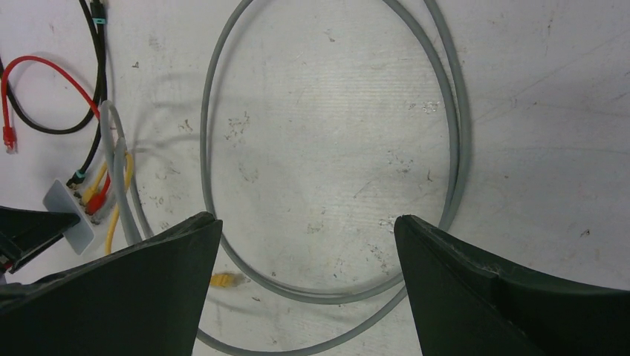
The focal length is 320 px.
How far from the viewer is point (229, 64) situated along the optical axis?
0.315 metres

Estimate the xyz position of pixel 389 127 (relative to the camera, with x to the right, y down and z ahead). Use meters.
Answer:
(0.063, -0.041, 0.264)

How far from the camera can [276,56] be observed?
292 millimetres

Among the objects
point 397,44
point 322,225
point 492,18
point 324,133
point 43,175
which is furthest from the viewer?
point 43,175

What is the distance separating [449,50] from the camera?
234 millimetres

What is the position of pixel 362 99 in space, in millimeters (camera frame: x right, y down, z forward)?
(41, -65, 269)

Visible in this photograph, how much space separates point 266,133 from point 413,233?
0.218m

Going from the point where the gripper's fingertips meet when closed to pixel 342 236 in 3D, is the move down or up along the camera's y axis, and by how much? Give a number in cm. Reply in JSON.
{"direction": "down", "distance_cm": 3.7}

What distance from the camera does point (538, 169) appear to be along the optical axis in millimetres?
227

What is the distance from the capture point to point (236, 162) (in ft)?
1.104

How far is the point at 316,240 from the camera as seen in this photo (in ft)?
1.038

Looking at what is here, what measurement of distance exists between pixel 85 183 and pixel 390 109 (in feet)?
1.407

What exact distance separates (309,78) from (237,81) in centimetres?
7.8

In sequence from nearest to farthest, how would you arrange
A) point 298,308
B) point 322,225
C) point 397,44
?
point 397,44
point 322,225
point 298,308

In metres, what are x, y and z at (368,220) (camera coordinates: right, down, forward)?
(0.050, 0.039, 0.290)

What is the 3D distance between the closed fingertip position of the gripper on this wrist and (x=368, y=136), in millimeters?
144

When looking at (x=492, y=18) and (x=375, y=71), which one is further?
(x=375, y=71)

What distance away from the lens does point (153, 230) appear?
1.358 feet

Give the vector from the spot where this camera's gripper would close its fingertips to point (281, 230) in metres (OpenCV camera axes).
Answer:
(-0.029, 0.036, 0.182)

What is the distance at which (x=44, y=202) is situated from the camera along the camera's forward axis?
47.5 cm

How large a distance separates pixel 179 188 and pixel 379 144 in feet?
0.794

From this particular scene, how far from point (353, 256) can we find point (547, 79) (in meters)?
0.205

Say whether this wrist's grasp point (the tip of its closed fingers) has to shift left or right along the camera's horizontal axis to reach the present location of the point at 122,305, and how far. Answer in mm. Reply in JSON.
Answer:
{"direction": "left", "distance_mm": 40}

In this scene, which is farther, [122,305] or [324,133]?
[324,133]

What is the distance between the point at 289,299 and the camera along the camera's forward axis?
1.135 feet

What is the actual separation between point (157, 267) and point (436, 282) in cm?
8.3

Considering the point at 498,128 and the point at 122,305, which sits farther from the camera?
the point at 498,128
